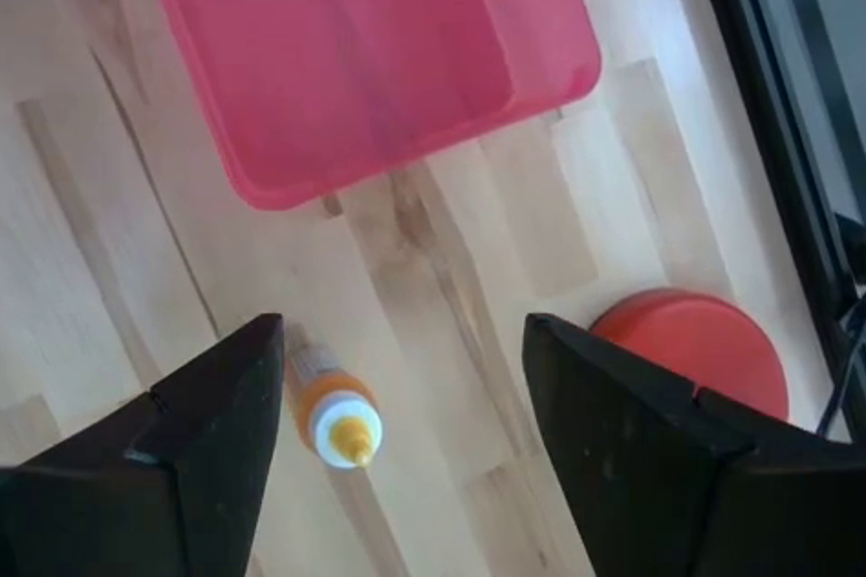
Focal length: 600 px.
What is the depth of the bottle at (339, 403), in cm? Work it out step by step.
Physical span ~ 3.3 cm
Endpoints: (295, 417), (372, 394)
Span in pixels = sqrt((372 - 295)**2 + (417 - 394)**2) = 80 px
Distance = focal length * physical span / span in pixels = 600 * 3.3 / 80 = 24.8 cm
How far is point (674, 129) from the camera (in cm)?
37.0
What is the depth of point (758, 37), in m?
0.364
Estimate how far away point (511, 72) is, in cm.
34.5
